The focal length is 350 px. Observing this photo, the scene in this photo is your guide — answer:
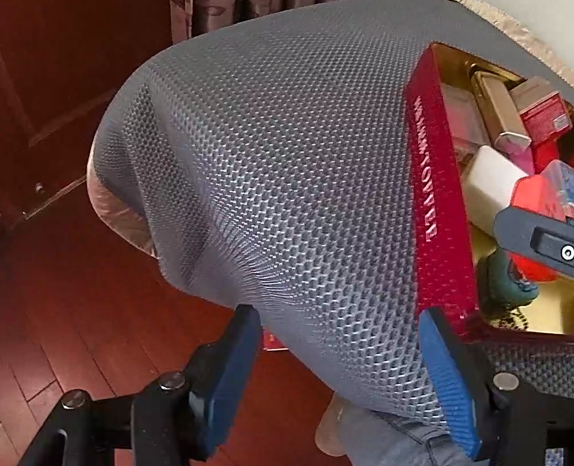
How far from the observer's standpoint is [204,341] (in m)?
0.68

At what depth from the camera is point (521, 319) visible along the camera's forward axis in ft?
0.59

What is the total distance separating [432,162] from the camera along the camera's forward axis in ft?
0.63

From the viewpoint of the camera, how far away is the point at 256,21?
11.97 inches

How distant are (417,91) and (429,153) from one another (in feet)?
0.24

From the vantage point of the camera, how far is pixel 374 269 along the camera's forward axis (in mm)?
191

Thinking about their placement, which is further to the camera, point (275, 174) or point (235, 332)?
point (275, 174)

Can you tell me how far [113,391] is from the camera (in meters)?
0.61

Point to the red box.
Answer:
(534,194)

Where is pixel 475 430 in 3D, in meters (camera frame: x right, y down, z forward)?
(0.038, 0.044, 0.059)

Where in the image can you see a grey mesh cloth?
(287, 165)

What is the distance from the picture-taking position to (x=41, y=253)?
2.390 feet

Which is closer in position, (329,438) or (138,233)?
(138,233)

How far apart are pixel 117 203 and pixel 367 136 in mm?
335

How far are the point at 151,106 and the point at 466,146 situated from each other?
0.815 ft

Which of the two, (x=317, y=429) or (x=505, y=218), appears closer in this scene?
(x=505, y=218)

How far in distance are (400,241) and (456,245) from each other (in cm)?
5.0

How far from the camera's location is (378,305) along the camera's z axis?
18.4 cm

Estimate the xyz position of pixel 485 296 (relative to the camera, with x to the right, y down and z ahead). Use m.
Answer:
(0.115, 0.039, 0.183)
